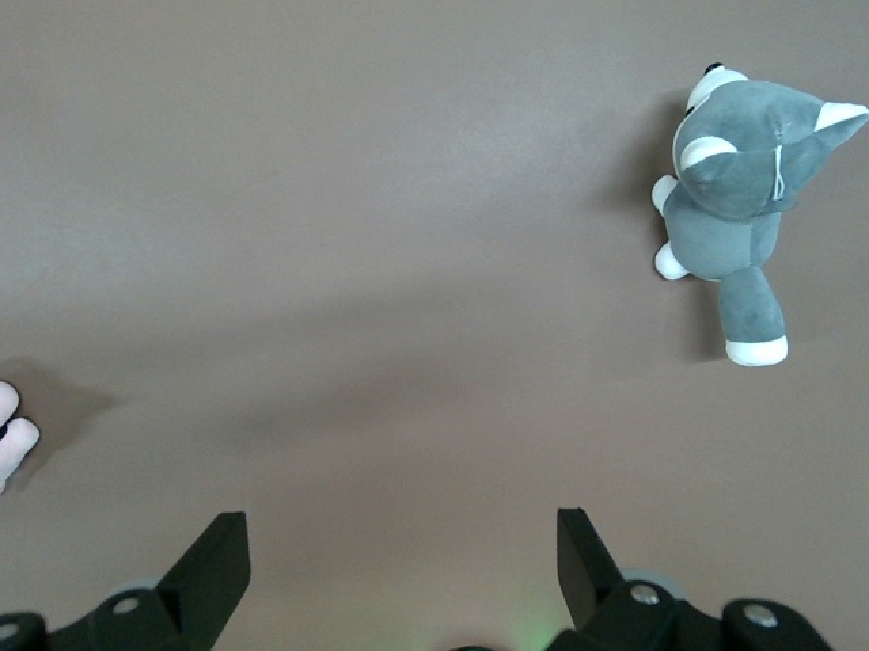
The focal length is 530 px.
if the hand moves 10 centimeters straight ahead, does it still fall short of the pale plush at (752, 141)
Yes

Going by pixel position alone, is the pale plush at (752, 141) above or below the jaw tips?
Above

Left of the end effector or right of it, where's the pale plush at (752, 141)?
Right

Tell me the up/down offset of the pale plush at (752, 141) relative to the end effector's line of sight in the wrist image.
Up: 17.8 centimeters

